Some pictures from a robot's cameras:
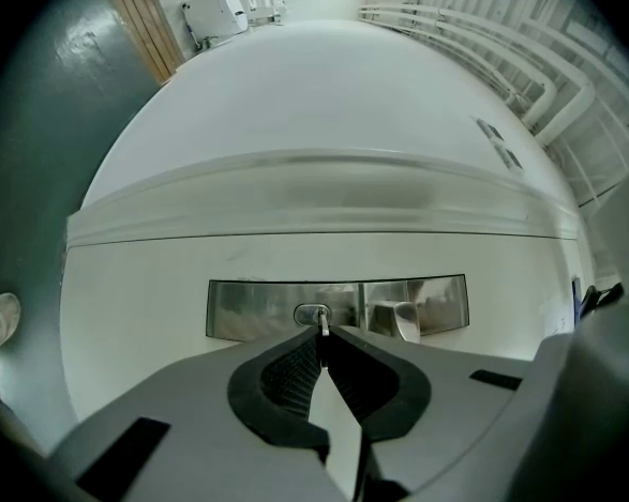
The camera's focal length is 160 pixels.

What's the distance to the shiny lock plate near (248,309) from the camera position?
Approx. 17.4 cm.

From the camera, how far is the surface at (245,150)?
Approx. 21.6 cm.

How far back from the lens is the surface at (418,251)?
Approx. 18.3 cm.

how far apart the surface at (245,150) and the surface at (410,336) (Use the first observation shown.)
Approx. 30.5 cm.

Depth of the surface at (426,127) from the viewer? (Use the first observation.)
Approx. 24.2 cm.

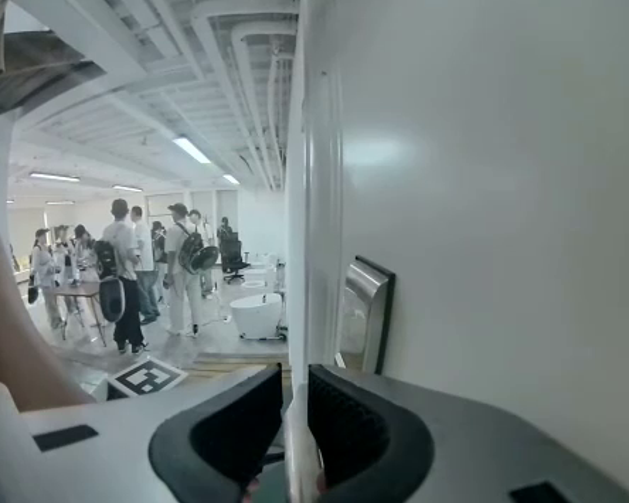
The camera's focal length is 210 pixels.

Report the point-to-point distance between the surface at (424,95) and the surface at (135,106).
Approx. 278.5 cm.

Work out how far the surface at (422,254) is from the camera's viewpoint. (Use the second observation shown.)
Approx. 10.8 cm.

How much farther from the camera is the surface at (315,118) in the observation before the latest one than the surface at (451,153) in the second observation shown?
16.3 cm.

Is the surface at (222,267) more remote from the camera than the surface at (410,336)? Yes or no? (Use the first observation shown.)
Yes.

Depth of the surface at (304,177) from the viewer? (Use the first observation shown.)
Approx. 19.4 cm.

